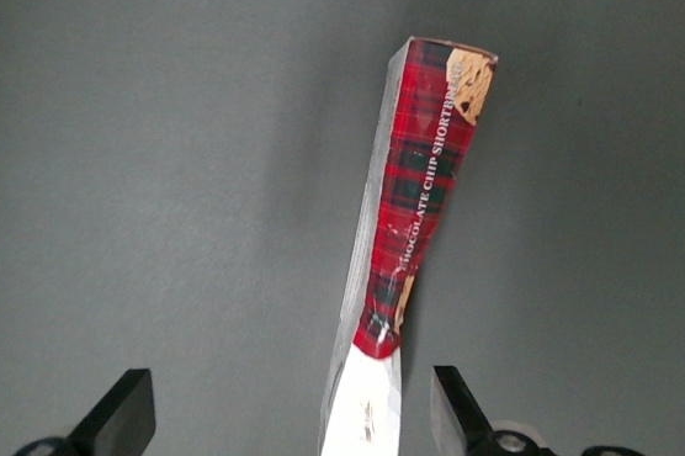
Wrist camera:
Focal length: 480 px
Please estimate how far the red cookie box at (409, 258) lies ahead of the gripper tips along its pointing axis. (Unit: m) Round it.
The approach-axis offset between the TCP and the red cookie box at (409, 258) is 0.05 m.
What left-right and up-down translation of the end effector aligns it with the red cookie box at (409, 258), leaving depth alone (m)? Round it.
You point straight at the red cookie box at (409, 258) after moving 0.05 m right and 0.03 m up.
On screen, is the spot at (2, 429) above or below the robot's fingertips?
The spot at (2, 429) appears below the robot's fingertips in the picture.
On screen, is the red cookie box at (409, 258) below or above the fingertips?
The red cookie box at (409, 258) appears above the fingertips in the camera image.
